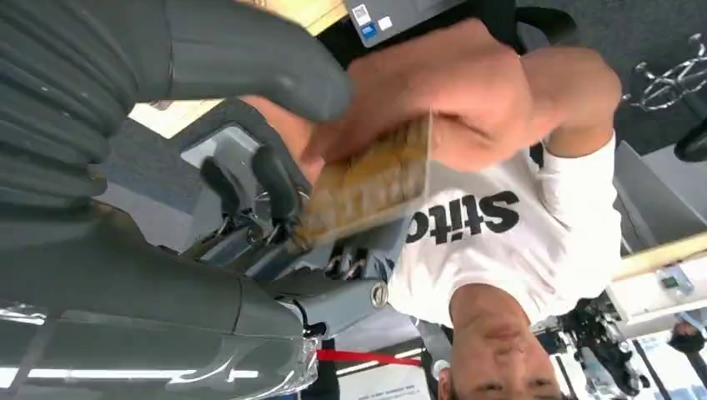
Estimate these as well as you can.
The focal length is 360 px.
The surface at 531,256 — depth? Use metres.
Somewhere near 0.619 metres.
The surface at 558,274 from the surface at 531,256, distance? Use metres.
About 0.052 metres, straight-line.
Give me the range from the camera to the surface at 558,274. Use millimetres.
About 610 millimetres from the camera.
